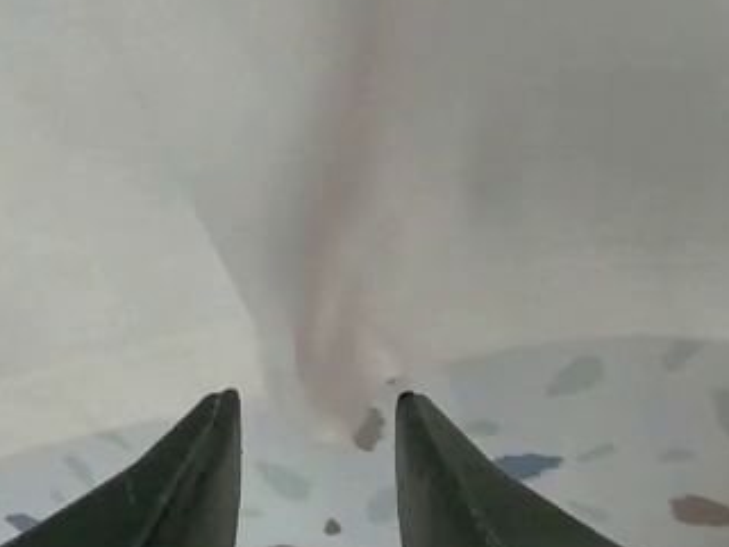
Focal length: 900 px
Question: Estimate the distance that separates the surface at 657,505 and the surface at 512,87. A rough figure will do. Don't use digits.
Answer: five inches

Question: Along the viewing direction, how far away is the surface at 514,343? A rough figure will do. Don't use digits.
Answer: eight inches

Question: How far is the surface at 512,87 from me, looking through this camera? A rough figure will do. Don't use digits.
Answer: six inches

